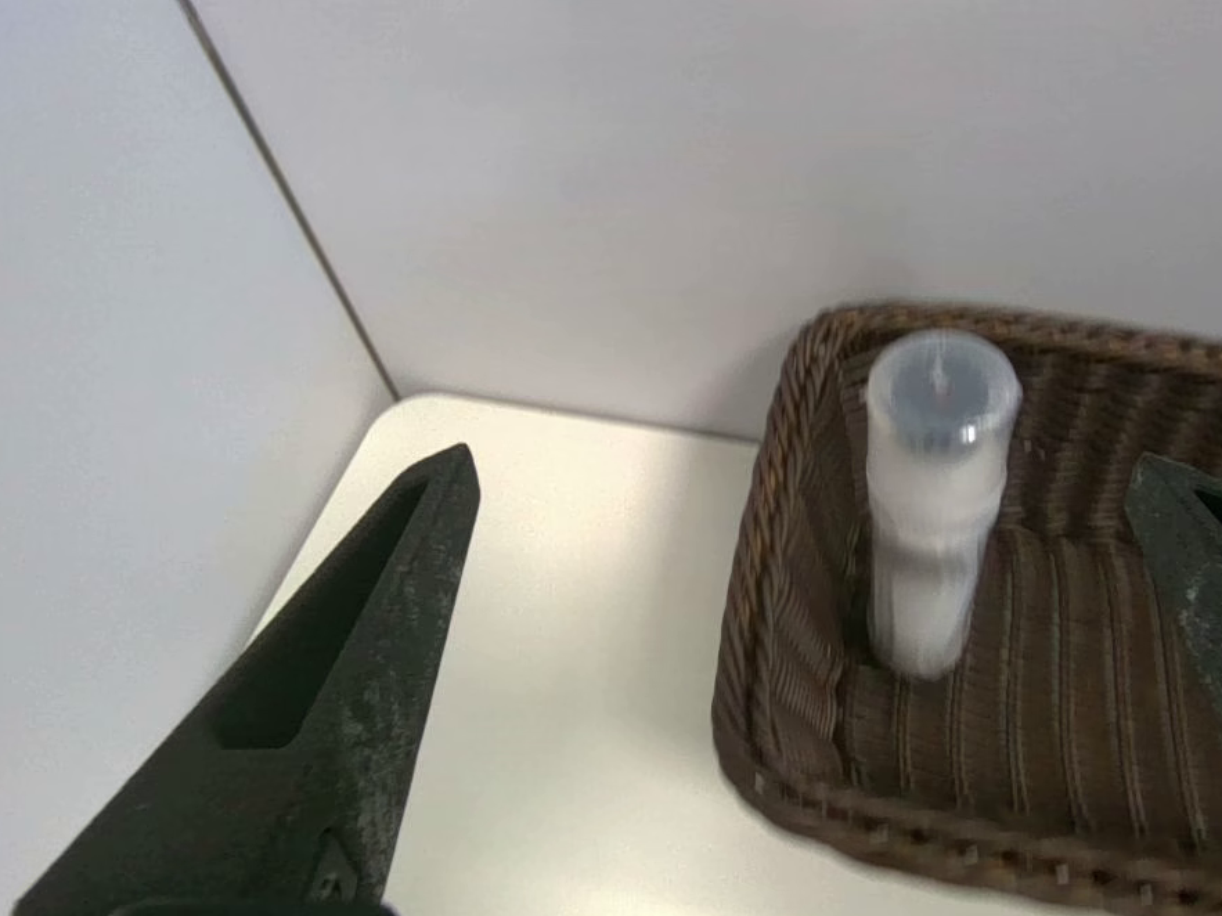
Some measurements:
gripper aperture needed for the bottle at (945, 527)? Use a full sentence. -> A grasp on the bottle at (945, 527) requires a jaw opening of about 3.9 cm.
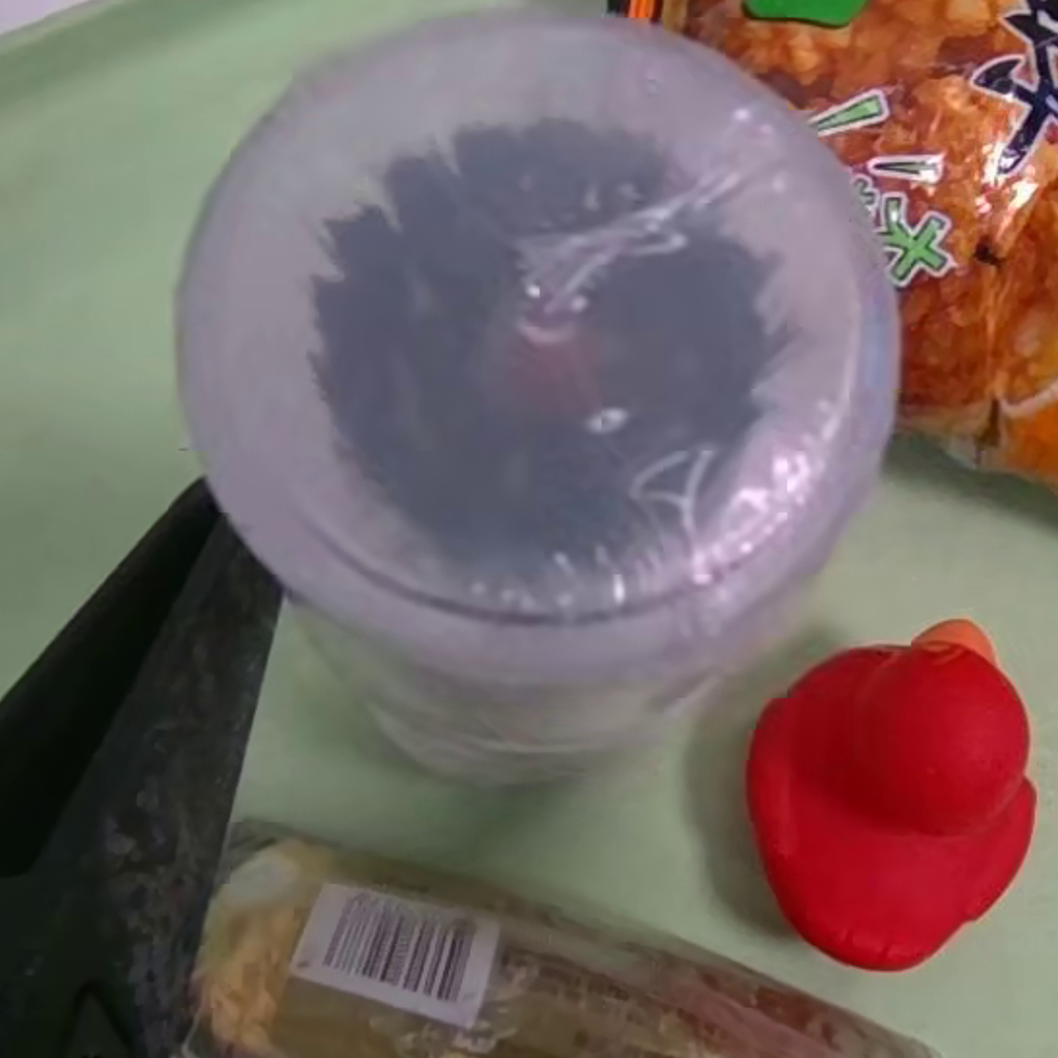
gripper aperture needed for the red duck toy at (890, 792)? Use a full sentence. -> A grasp on the red duck toy at (890, 792) requires a jaw opening of about 4.2 cm.
